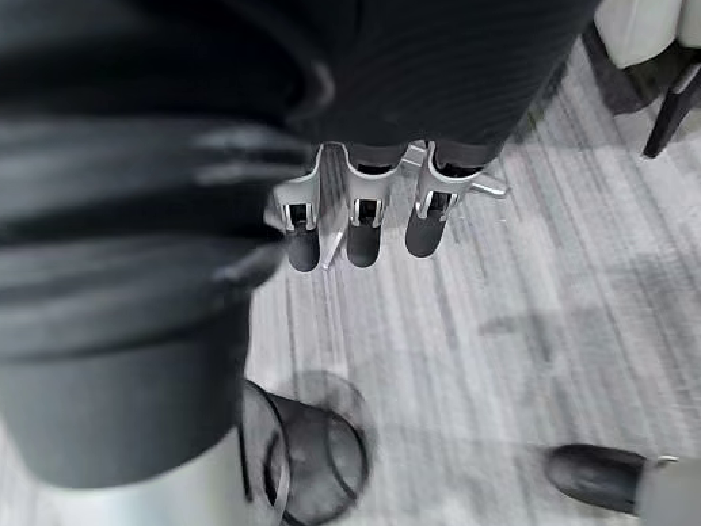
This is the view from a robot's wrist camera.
Q: Need depth of the spot at (674, 389) from the camera. In millimeters, please. Tell me briefly.
A: The camera sees the spot at (674, 389) at a depth of 499 mm.
Q: How far does the camera sit from the spot at (582, 217), in millimeters? Tell me briefly.
A: The spot at (582, 217) is at a depth of 606 mm.
Q: Depth estimate for the spot at (212, 389), please. In millimeters, please. Tell me briefly.
A: Looking through the camera, the spot at (212, 389) is about 63 mm away.
